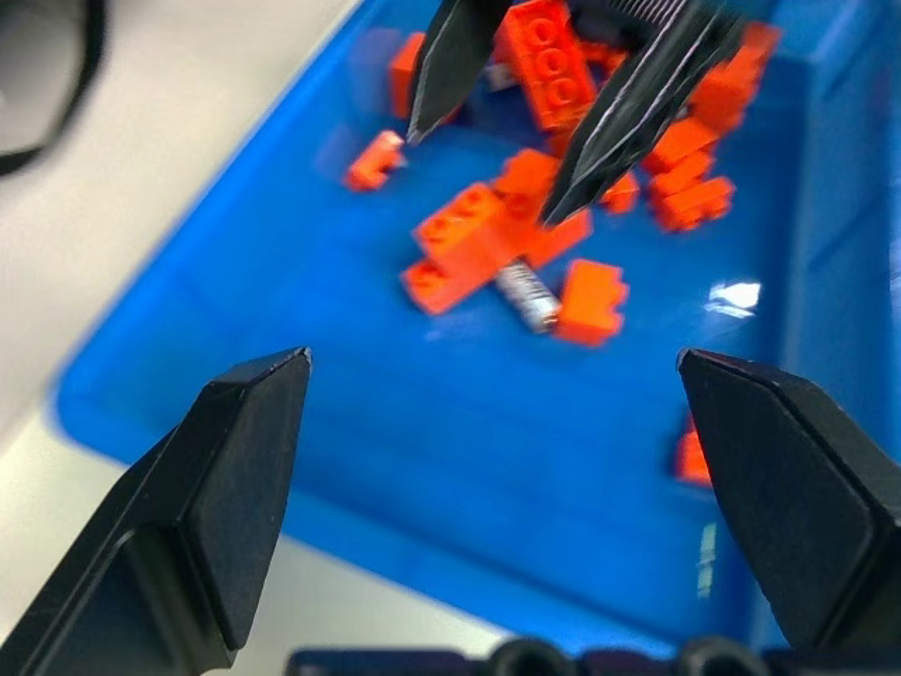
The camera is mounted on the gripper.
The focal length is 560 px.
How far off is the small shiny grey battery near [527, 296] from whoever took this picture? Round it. Approximately 22cm.
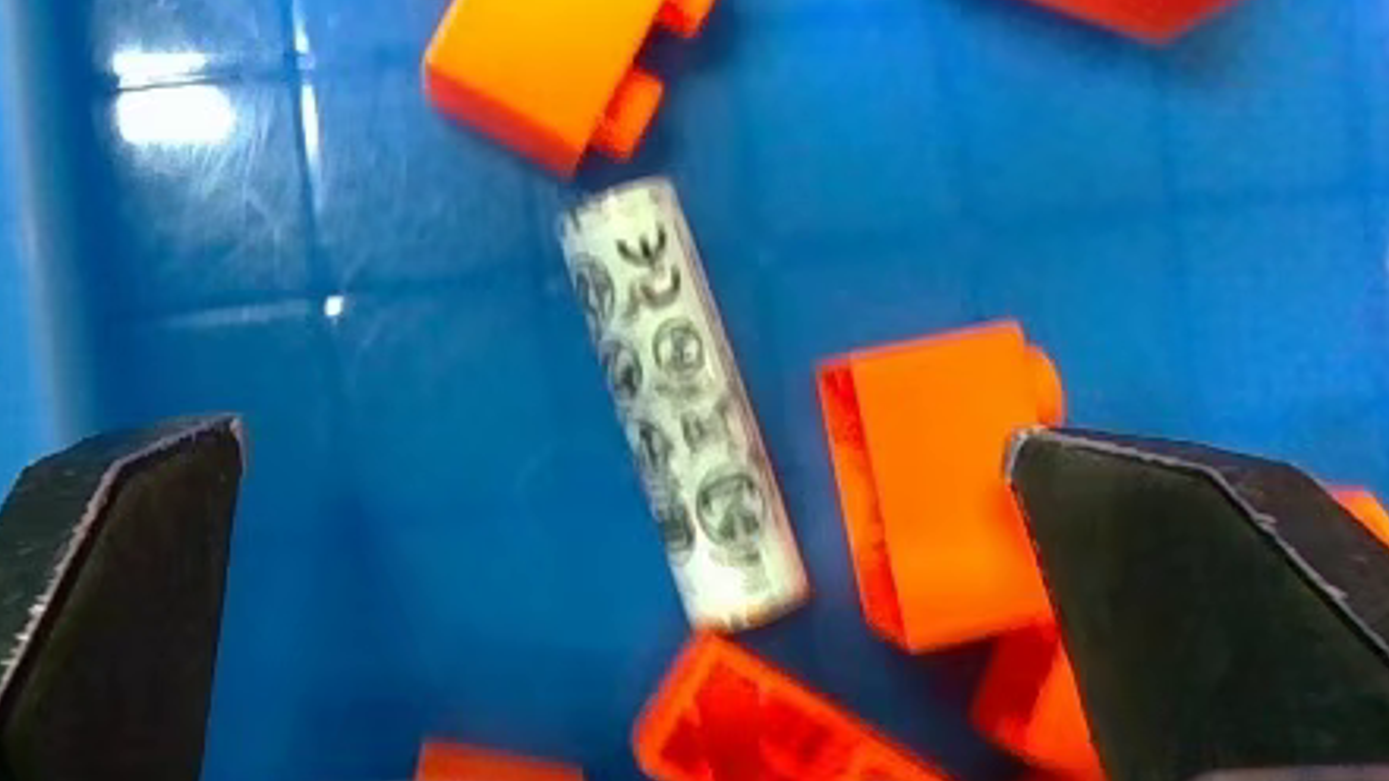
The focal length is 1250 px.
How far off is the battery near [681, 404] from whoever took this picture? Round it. Approximately 13cm.
